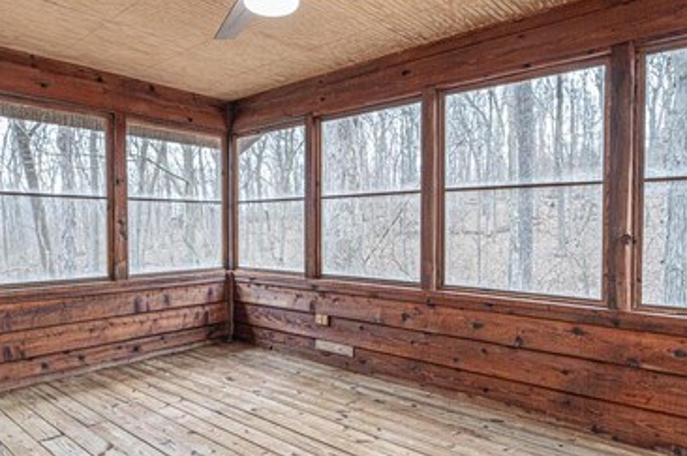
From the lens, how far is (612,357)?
2.99 m

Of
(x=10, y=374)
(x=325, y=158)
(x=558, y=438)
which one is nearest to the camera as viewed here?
(x=558, y=438)

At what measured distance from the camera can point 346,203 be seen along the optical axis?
4.44 metres

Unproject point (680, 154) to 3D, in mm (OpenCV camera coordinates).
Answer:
(1881, -408, 2902)

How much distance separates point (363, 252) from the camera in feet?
14.2

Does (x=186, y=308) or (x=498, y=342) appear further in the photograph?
(x=186, y=308)

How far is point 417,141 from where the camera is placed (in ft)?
13.1

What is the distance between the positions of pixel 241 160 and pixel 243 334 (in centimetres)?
188

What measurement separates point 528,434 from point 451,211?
160 centimetres

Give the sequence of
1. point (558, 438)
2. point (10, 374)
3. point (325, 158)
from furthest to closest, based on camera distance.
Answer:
point (325, 158)
point (10, 374)
point (558, 438)

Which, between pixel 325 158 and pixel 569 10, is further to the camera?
pixel 325 158

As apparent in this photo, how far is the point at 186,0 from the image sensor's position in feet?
9.71

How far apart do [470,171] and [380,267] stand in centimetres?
109

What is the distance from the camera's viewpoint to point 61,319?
3908mm

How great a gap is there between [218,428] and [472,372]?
1790mm

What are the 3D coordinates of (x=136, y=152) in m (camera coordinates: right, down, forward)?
(-1.98, -0.71, 4.54)

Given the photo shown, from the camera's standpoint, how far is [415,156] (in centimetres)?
399

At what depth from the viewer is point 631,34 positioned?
9.73 ft

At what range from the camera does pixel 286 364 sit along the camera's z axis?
434 centimetres

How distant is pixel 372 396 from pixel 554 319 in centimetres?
137

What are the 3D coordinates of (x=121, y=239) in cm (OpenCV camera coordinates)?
(-206, 11, 438)

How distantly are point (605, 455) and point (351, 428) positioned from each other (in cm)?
141

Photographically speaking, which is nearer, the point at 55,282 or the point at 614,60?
the point at 614,60
